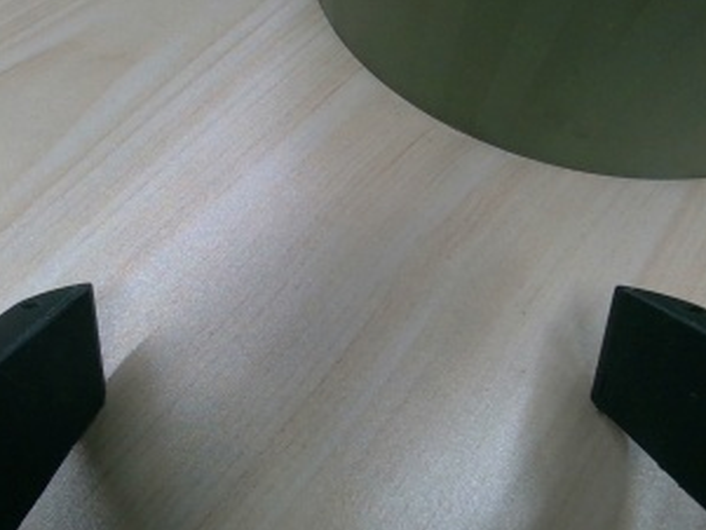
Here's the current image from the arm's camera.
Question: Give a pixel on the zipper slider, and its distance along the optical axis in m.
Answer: I can't tell, because I don't see any zipper slider.

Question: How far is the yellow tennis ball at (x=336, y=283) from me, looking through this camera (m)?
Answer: This image doesn't seem to have a yellow tennis ball in it.

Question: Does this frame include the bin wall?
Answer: Yes.

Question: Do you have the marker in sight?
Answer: No.

